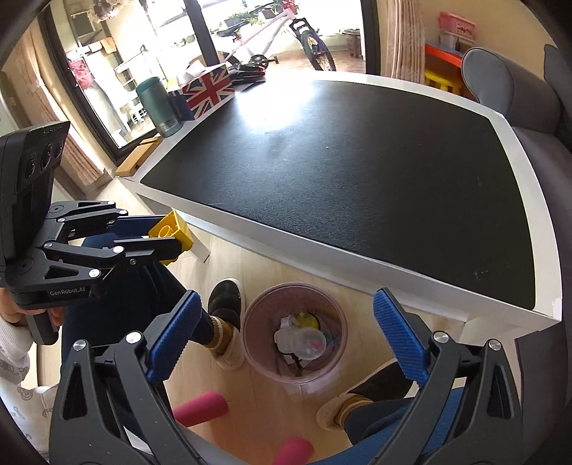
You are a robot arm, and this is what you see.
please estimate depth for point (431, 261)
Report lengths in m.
0.174 meters
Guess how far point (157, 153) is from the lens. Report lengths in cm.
40.9 centimeters
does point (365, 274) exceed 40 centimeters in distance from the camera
No
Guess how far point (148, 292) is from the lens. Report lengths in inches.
10.4 inches
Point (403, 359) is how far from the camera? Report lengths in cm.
7.2 centimeters
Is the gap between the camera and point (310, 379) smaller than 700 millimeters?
Yes
